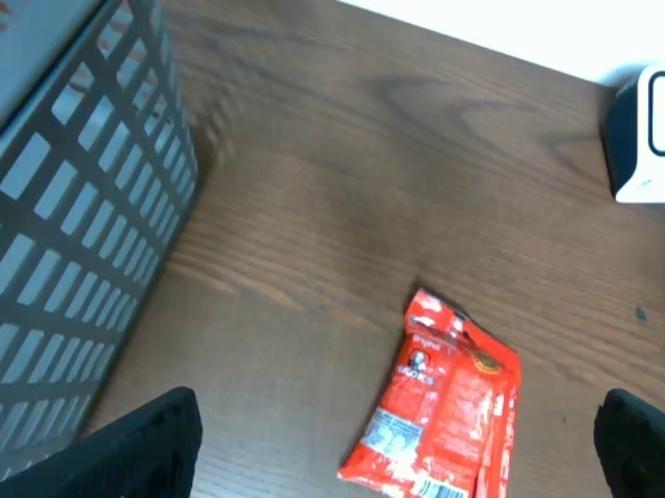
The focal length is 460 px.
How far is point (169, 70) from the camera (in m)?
0.270
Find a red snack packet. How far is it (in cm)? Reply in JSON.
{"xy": [434, 451], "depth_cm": 36.2}
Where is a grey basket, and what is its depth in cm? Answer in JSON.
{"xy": [72, 169], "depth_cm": 20.2}
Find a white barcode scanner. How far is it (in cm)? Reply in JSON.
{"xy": [661, 117], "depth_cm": 44.6}
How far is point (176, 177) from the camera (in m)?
0.333
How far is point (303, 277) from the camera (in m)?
0.421
